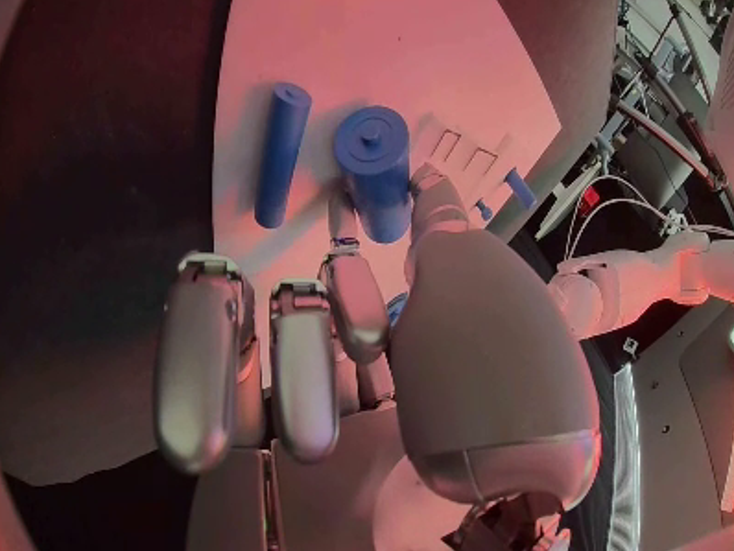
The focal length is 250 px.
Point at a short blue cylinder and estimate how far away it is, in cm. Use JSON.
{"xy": [288, 111], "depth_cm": 7.2}
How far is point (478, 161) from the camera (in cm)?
16.9
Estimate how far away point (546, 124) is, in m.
0.25
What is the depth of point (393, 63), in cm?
9.8
